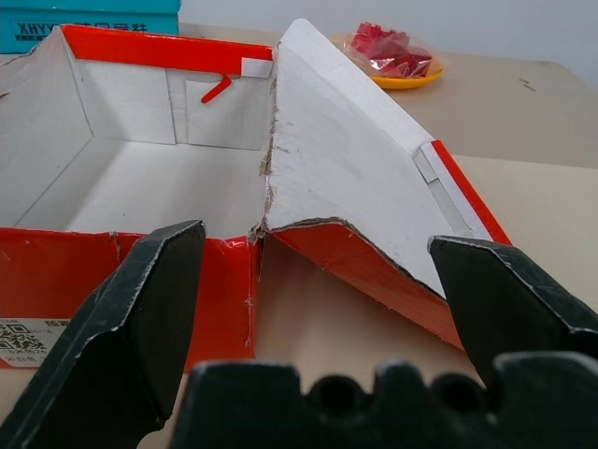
Distance of the surface at [314, 59] from the lens (millimeters)? 252 millimeters.
Which of these is closer to the viewer: the surface at [448, 202] or the surface at [392, 120]? The surface at [448, 202].
Tell me the distance from the camera to the surface at [326, 359]. In millimeters, please. 165 millimeters.
Nearer to camera: the surface at [398, 47], or the surface at [280, 224]? The surface at [280, 224].
